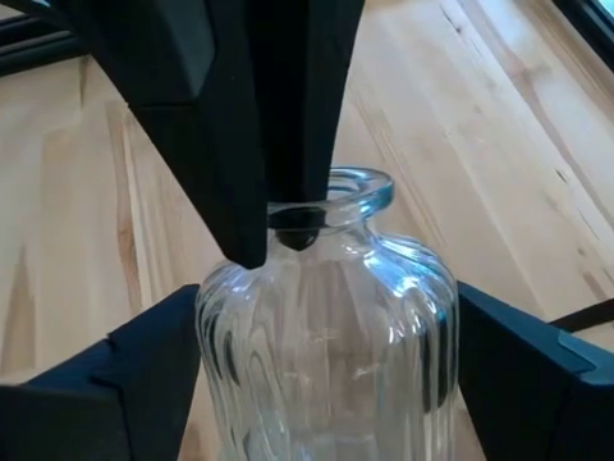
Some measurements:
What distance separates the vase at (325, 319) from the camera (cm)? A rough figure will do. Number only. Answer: 8
